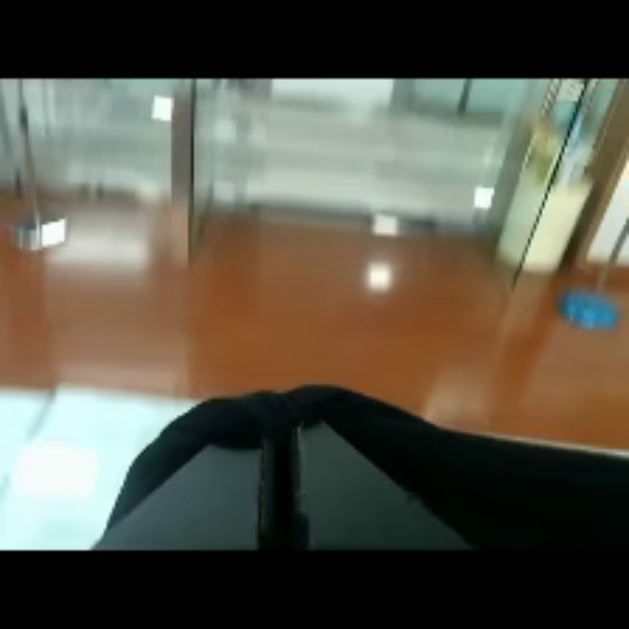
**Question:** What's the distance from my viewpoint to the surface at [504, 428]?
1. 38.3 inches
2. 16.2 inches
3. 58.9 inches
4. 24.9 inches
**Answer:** 1. 38.3 inches

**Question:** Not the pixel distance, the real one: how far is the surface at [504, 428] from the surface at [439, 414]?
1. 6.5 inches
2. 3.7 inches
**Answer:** 2. 3.7 inches

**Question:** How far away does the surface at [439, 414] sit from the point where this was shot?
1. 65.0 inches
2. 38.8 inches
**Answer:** 2. 38.8 inches

